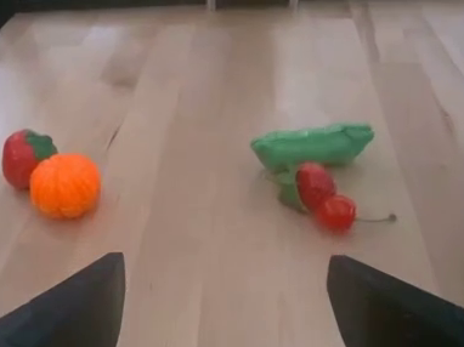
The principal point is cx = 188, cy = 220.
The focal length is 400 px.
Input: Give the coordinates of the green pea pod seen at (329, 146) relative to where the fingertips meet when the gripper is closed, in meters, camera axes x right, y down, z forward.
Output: [0.096, -0.072, 0.187]
